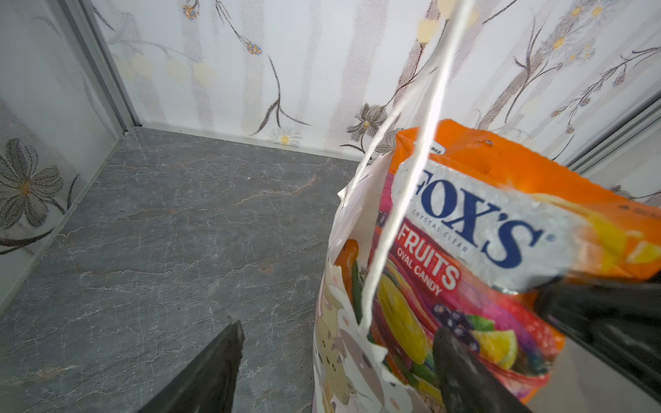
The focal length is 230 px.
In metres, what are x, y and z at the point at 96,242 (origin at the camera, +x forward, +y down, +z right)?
(0.322, 0.050, -0.338)

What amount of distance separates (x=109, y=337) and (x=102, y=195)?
0.209m

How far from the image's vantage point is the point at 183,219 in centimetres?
37.4

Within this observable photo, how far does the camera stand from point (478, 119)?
0.575 meters

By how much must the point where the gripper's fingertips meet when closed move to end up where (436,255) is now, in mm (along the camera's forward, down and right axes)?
(23, -27, 51)

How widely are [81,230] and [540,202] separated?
50.2cm

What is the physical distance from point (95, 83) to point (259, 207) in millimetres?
334

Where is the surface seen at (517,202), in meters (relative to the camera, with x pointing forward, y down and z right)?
(0.094, -0.001, 0.073)

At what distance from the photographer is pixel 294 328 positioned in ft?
1.076

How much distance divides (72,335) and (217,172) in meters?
0.277

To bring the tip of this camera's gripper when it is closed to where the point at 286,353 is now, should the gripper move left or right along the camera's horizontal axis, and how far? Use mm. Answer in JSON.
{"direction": "left", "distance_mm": 68}

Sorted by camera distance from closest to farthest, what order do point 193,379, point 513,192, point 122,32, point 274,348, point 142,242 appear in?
point 193,379 < point 513,192 < point 274,348 < point 142,242 < point 122,32

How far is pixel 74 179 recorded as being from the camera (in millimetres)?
378

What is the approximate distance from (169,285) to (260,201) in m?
0.182

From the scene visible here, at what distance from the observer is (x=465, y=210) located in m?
0.109

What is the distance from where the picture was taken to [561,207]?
8.3cm

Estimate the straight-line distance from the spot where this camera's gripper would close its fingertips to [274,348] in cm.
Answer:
26.4

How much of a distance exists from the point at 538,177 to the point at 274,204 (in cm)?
39.7

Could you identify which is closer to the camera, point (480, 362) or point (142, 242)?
point (480, 362)

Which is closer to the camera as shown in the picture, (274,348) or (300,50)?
(274,348)

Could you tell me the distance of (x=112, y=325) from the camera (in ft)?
0.910

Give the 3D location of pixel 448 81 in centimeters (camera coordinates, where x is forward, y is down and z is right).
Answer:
(50.1, -24.9, 24.0)

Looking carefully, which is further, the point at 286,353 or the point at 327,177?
the point at 327,177

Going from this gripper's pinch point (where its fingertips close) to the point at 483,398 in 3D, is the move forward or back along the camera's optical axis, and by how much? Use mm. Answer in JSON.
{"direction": "back", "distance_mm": 32}

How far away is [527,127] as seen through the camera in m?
0.611

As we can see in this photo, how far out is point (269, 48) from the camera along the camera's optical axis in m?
0.419

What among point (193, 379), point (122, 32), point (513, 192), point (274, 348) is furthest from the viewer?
point (122, 32)
